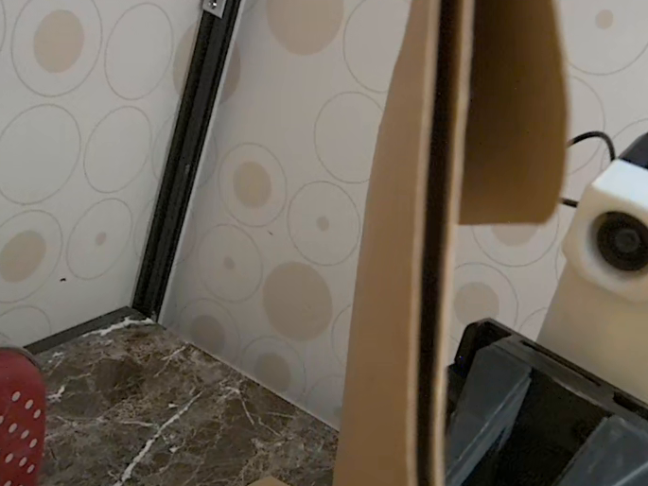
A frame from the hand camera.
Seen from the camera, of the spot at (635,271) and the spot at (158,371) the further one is the spot at (158,371).
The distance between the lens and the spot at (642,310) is 195 millimeters.
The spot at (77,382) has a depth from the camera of 749 millimeters.
